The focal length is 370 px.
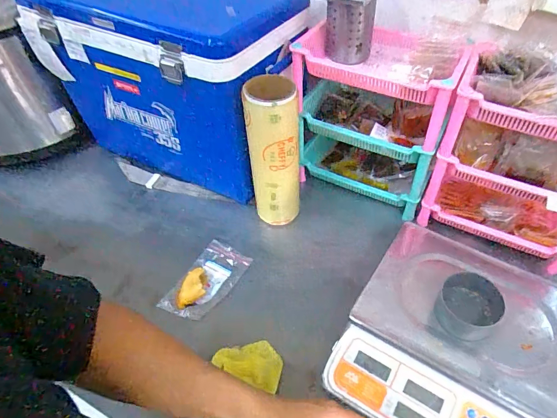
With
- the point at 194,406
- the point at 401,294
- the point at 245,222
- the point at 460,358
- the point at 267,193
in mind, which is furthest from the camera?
the point at 245,222

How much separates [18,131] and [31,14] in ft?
1.020

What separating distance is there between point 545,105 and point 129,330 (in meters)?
0.640

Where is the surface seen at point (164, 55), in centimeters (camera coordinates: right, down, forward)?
(-18.0, -25.2, 62.1)

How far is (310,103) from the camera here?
2.688 feet

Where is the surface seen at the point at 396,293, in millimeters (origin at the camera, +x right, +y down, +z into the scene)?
(192, 136, 574)

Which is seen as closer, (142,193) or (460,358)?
(460,358)

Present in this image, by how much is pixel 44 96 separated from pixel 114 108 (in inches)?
8.25

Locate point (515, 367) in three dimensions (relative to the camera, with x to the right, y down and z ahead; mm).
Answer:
(327, 219, 472)

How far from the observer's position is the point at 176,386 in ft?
1.346

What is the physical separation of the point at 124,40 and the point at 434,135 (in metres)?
0.559

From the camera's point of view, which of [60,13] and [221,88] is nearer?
[221,88]

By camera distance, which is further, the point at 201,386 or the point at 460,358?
the point at 460,358

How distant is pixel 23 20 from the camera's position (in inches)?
29.75

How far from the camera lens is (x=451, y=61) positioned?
56.0 cm

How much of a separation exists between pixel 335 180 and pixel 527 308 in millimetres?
463

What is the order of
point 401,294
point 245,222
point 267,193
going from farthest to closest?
point 245,222, point 267,193, point 401,294

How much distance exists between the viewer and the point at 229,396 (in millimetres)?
397

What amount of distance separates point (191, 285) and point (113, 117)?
411mm

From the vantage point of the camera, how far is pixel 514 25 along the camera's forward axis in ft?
1.972

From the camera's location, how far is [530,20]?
1.916 feet

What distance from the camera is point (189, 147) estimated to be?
0.789m

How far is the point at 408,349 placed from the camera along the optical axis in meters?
0.519
